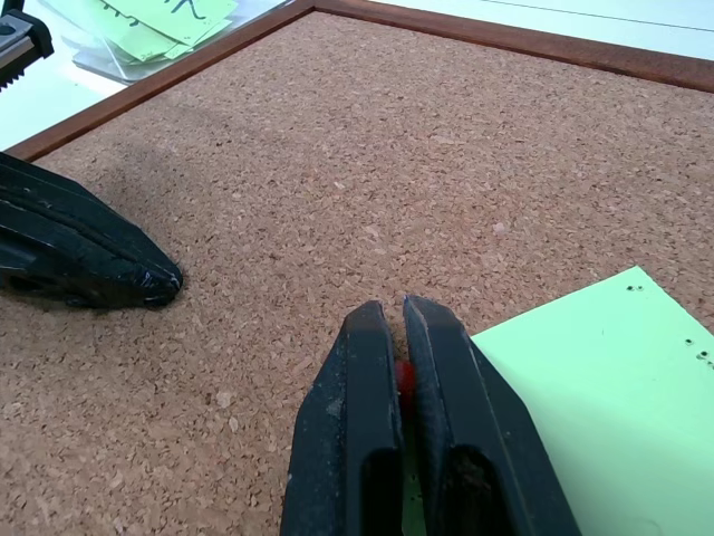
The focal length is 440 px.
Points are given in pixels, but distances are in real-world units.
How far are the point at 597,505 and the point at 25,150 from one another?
238 mm

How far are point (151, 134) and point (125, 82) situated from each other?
10.0 centimetres

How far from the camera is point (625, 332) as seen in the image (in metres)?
0.098

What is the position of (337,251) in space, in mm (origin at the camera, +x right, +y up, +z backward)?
(-4, 5, -127)

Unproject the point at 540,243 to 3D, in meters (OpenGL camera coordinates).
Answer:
(0.051, 0.006, -0.118)

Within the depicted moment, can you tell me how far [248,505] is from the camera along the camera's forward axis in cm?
8.6

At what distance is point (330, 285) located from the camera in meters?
0.119

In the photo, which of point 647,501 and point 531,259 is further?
point 531,259

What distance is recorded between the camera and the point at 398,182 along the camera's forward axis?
5.62 inches

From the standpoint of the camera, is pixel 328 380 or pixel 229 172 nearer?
pixel 328 380

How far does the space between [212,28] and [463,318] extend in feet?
0.881

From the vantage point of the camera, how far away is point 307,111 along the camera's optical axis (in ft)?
0.595

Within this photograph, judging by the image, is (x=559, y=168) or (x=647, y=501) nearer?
(x=647, y=501)

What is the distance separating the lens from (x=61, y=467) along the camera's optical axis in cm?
9.6

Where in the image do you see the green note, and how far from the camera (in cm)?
(580,367), 9.4 cm

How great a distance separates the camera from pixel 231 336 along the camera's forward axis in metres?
0.113

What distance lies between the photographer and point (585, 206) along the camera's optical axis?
12.4 centimetres

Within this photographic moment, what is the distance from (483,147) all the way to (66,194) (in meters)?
0.128
